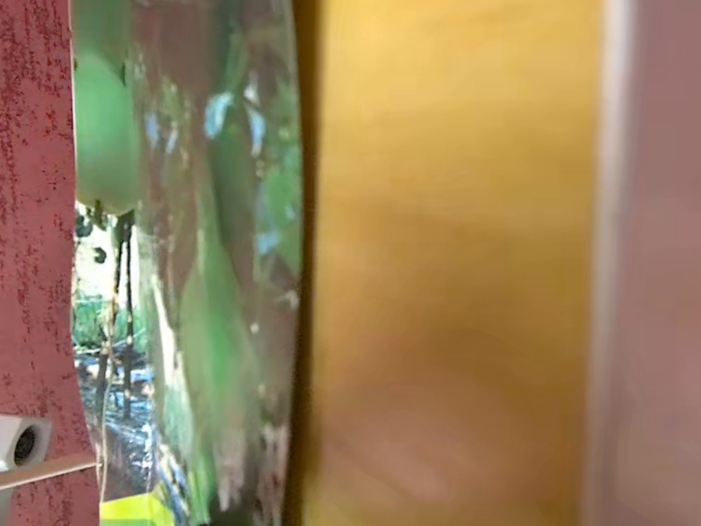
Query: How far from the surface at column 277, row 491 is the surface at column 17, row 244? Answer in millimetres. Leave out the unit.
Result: 705
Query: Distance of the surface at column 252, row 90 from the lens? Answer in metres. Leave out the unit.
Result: 0.072
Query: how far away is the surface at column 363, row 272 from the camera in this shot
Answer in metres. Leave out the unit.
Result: 0.056
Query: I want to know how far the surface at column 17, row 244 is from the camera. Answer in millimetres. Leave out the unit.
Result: 705
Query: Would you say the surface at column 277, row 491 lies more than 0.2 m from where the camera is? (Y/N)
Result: N
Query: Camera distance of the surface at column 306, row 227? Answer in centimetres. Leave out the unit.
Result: 6.5
